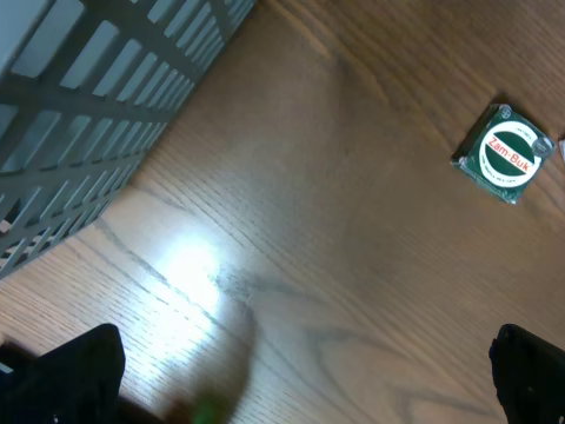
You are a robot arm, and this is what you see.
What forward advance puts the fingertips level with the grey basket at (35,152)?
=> Around 0.070 m to go.
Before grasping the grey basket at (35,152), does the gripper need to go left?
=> yes
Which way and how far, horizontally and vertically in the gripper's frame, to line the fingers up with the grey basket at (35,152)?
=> Go 0.103 m to the left and 0.029 m up.
